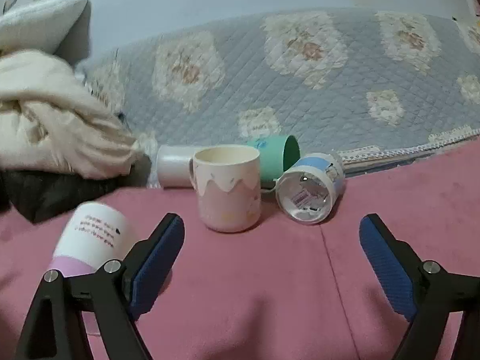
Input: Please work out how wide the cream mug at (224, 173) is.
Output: It's about 7.7 centimeters across.
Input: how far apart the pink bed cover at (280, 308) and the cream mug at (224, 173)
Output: It's about 14.8 centimeters.
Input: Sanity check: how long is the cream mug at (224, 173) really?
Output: 11.2 centimeters end to end.
